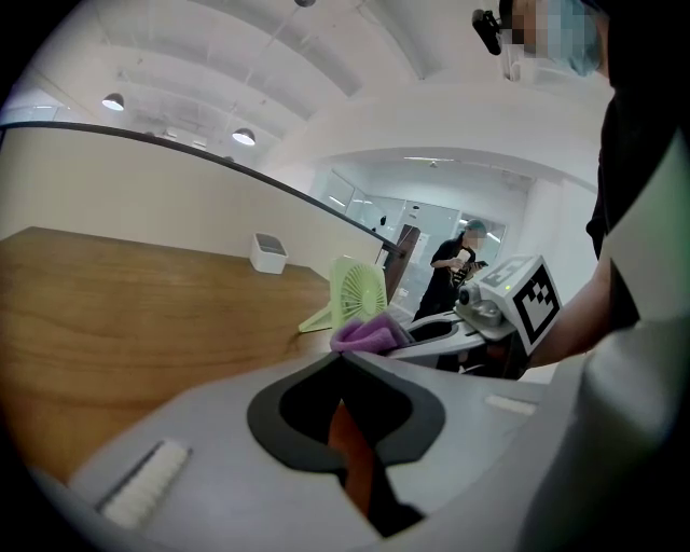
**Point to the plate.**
no plate visible

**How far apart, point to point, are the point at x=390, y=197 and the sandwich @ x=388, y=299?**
can't see any sandwich

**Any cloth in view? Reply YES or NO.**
YES

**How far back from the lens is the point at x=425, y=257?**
319.0 centimetres

